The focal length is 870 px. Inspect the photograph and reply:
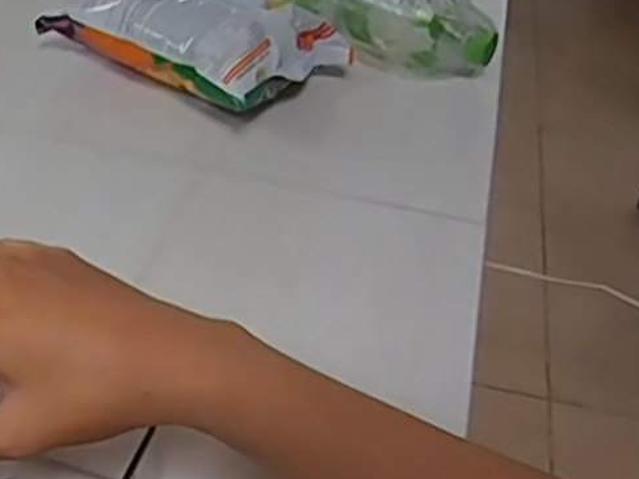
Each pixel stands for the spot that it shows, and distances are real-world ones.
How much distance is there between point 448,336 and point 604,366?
0.942m

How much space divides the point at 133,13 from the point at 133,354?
387mm

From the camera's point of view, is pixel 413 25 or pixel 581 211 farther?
pixel 581 211

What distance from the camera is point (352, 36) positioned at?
0.718 metres

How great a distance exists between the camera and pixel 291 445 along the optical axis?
0.360m

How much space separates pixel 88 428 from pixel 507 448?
1.177m

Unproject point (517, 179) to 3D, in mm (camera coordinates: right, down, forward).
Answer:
(361, -111, 1631)

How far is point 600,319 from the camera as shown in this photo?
4.565 ft

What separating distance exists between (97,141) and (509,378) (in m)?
0.964

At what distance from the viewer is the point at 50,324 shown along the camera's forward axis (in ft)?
1.098

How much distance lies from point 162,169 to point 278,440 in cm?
28.6

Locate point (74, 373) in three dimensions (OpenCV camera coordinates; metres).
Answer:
(-0.096, 0.052, 0.335)

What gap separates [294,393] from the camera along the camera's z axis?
363 mm

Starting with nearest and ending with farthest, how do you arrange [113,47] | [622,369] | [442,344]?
[442,344] → [113,47] → [622,369]

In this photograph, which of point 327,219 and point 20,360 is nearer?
point 20,360

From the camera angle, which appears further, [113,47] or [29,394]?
[113,47]

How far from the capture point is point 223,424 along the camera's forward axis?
0.353 m

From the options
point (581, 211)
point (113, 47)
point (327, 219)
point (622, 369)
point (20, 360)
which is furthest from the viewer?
point (581, 211)

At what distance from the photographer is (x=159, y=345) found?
34.3cm

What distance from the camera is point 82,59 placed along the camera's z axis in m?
0.682

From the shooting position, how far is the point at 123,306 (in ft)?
1.150

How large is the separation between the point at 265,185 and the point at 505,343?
875mm

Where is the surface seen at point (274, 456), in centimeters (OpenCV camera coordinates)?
(-1.9, 9.0, 36.3)
